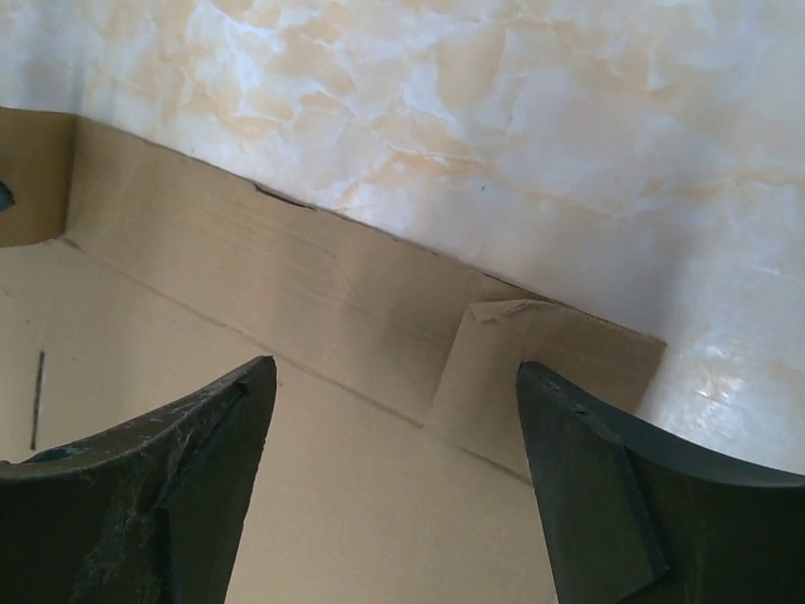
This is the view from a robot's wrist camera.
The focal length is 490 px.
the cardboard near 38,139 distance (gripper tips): 180 mm
